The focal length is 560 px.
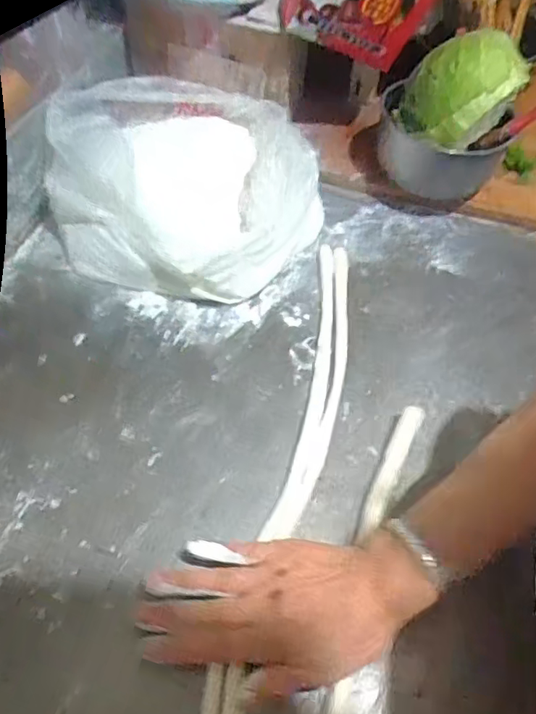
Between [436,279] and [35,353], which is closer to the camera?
[35,353]

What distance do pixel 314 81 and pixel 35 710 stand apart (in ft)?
2.38

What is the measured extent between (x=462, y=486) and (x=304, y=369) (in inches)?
8.53

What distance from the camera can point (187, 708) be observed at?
38.7 centimetres

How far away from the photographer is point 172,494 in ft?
1.58

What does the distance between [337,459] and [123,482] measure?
0.19m

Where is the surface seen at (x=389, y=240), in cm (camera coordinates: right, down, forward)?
(15.0, -14.4, 68.7)

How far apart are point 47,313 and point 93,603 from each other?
0.30m

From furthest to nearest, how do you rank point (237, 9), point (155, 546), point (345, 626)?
point (237, 9) > point (155, 546) > point (345, 626)

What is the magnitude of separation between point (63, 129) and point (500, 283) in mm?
512

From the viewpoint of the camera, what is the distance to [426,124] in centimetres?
63.6

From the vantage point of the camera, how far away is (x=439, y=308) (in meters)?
0.62

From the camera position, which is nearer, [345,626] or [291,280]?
[345,626]

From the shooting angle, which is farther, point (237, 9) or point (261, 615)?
point (237, 9)

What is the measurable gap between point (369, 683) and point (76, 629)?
0.719ft

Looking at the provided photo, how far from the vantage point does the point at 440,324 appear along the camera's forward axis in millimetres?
607

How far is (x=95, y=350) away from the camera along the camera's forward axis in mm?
564

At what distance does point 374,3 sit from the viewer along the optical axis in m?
0.59

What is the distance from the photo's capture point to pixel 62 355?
0.56 meters

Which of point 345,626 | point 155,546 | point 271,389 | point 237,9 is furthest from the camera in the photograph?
point 237,9

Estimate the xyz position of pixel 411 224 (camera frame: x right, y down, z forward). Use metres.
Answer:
(0.184, -0.170, 0.709)

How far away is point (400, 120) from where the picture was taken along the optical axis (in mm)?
637

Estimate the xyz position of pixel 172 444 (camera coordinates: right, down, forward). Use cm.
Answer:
(-8.7, 8.0, 50.8)
